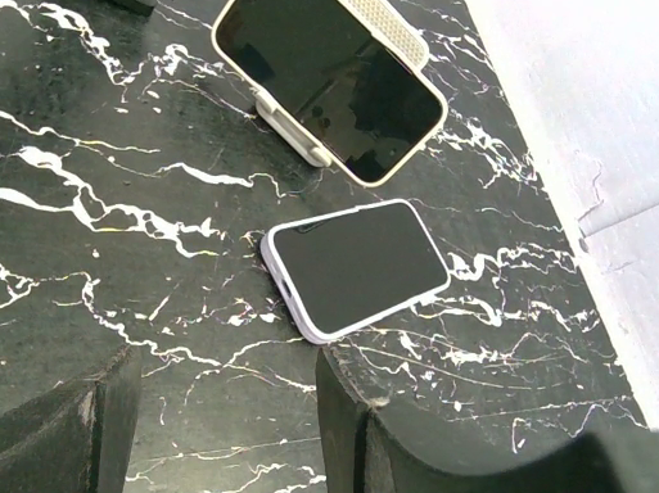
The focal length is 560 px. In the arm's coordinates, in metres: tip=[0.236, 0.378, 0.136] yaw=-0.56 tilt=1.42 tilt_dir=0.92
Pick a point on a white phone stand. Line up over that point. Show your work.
White phone stand: at (407, 45)
Going straight down, the gripper lands at: (91, 452)
Gap right in the picture ≈ 0.133 m
Gap up in the picture ≈ 0.242 m
Picture right, in the arm's axes = (cos(yaw), sin(yaw)) = (cos(-0.56), sin(-0.56)) = (0.847, -0.531)
Picture up, in the arm's axes = (-sin(yaw), cos(yaw)) = (0.531, 0.847)
Move = gap right × picture right + gap up × picture up = 0.133 × (0.847, -0.531) + 0.242 × (0.531, 0.847) = (0.241, 0.134) m
New position = tip + move = (0.236, 0.378) + (0.241, 0.134) = (0.477, 0.512) m
Distance to move = √(0.241² + 0.134²) = 0.276 m
Already lined up (within 0.02 m)? 0.276 ≥ 0.02, so no
